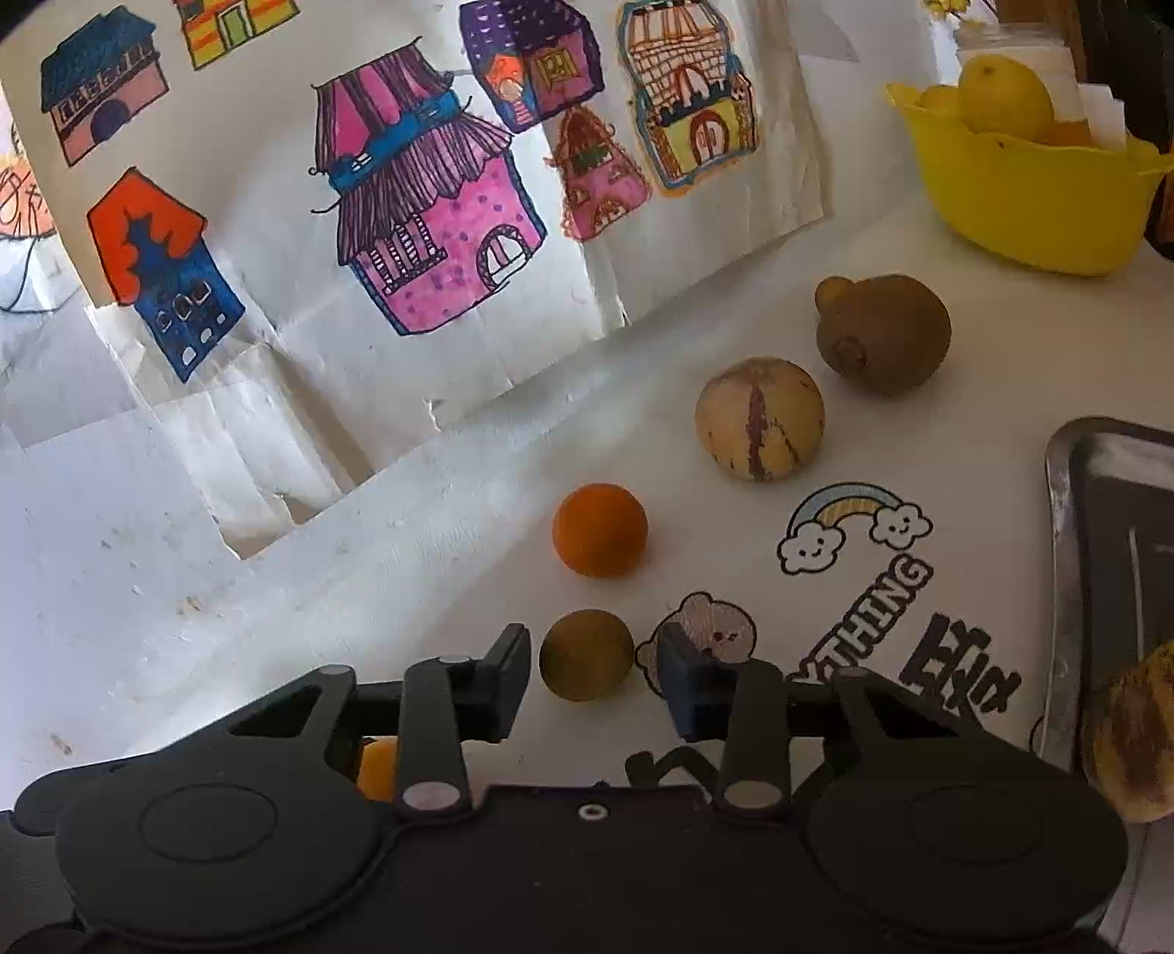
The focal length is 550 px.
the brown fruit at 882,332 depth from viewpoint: 19.2 cm
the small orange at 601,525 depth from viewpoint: 18.8 cm
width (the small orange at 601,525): 3.3 cm
